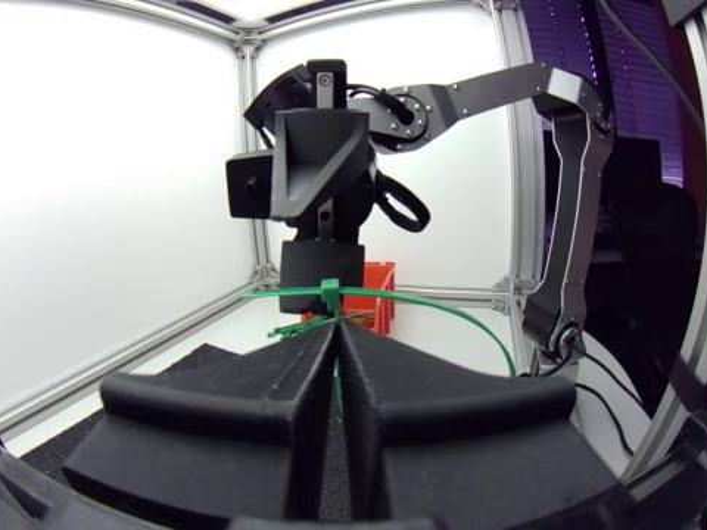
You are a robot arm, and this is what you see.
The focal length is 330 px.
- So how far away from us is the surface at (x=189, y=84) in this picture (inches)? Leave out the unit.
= 26.4
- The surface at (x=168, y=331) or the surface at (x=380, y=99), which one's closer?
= surface at (x=380, y=99)
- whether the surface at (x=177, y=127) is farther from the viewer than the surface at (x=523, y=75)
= yes
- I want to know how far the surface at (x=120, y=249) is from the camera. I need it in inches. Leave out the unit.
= 22.0
